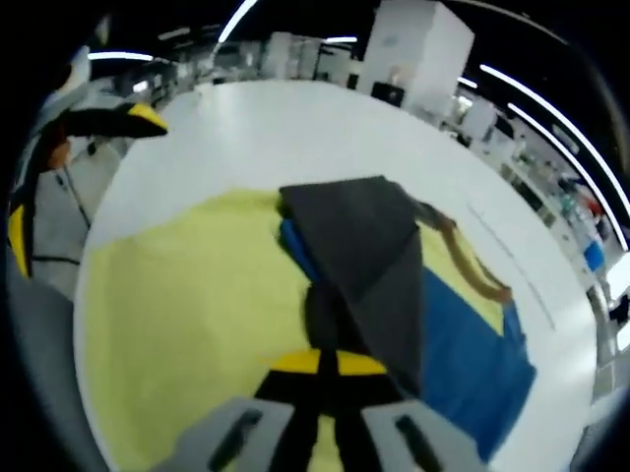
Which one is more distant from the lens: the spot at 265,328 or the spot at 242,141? spot at 242,141
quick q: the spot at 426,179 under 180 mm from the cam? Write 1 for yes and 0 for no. 0
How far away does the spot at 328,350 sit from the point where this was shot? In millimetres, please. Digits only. 122
